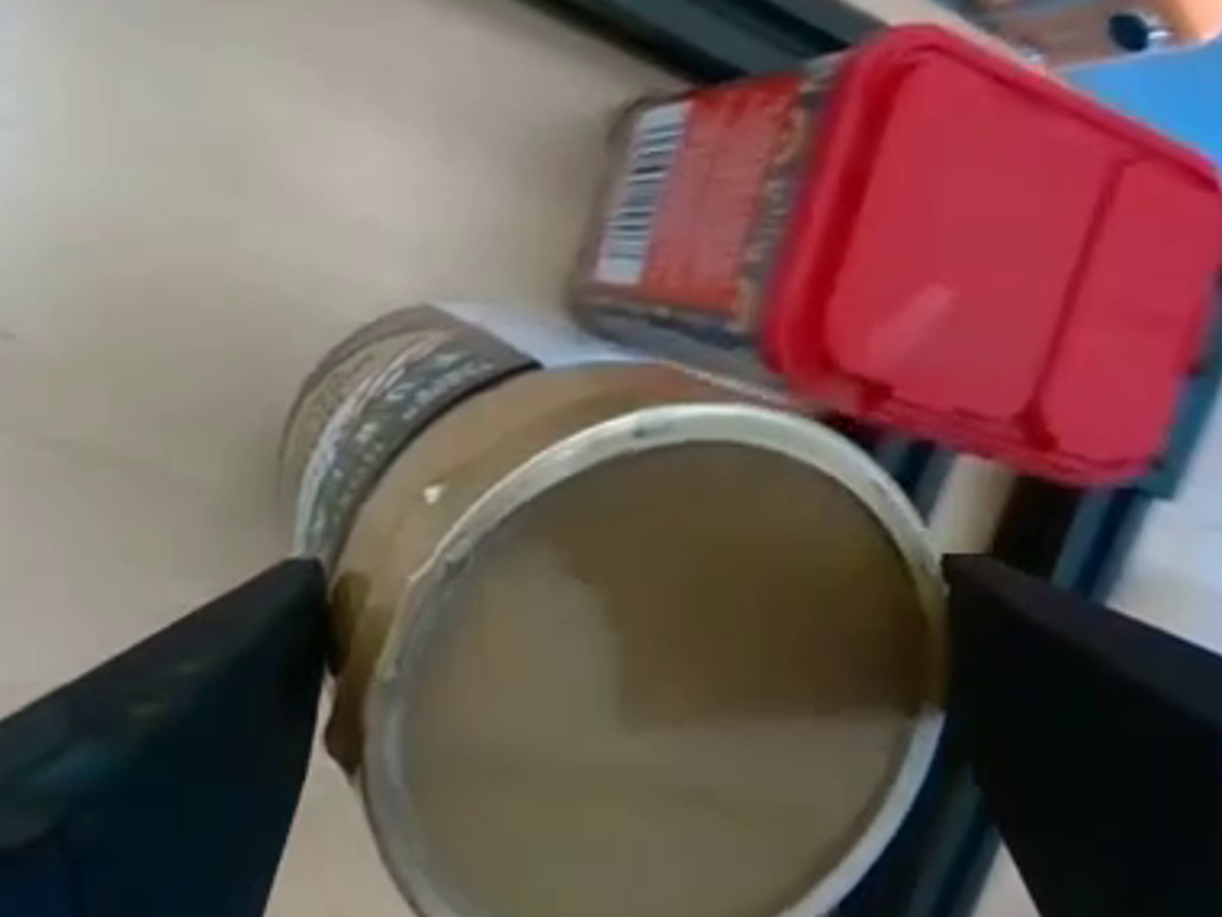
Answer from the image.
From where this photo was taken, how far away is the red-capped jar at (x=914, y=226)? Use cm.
13.7 cm
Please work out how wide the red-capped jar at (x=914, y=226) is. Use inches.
2.0 in
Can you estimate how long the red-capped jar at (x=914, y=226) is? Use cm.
10.2 cm
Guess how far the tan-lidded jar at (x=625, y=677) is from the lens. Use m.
0.100 m
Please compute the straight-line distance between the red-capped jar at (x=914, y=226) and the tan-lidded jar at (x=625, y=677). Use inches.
2.9 in
